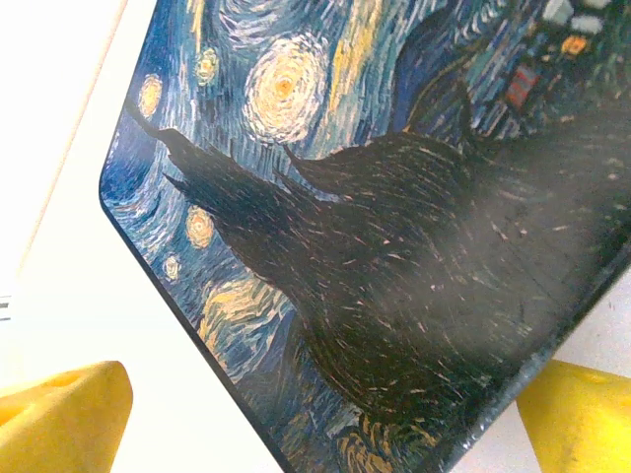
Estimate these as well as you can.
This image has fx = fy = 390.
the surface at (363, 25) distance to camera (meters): 0.094
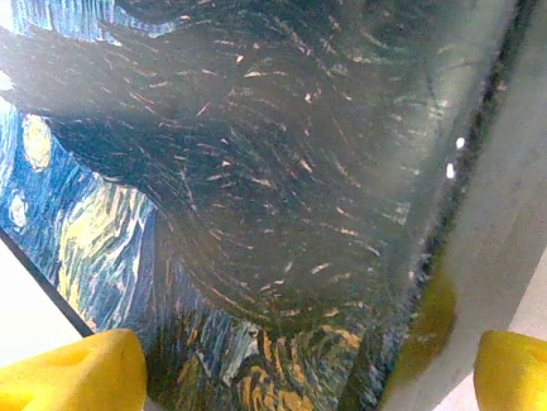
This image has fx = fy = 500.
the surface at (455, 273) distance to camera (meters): 0.066
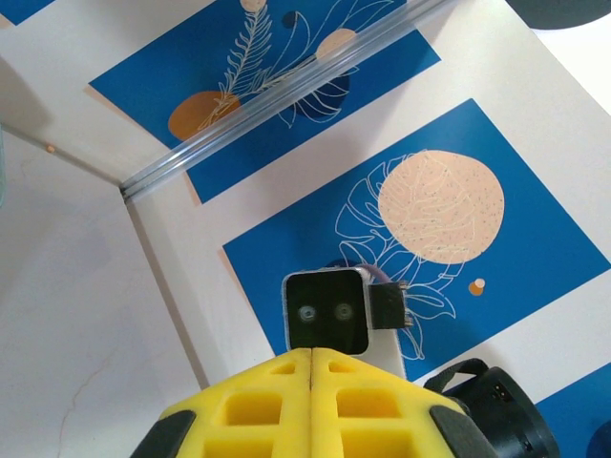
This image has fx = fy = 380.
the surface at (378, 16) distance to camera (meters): 0.820
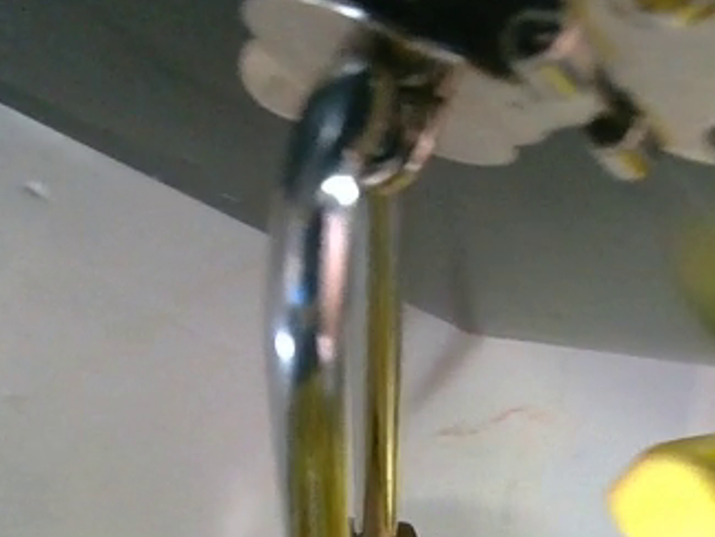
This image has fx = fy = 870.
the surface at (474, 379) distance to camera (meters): 0.184
